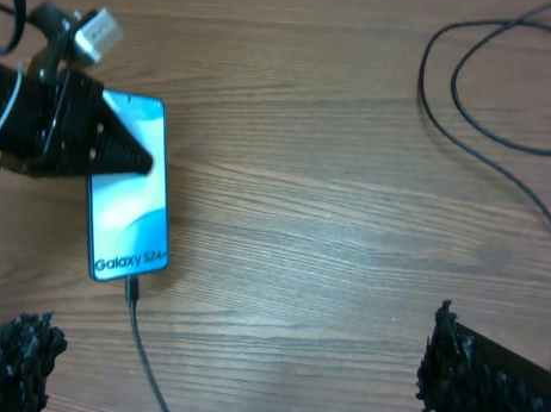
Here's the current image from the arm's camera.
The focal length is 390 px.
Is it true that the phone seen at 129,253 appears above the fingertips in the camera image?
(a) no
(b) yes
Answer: b
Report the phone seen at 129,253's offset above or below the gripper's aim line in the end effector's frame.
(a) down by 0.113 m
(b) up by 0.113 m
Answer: a
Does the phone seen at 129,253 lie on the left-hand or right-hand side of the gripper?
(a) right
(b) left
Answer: b
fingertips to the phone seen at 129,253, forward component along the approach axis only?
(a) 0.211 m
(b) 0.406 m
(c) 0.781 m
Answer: a
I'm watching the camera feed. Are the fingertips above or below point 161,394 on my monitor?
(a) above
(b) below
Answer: a
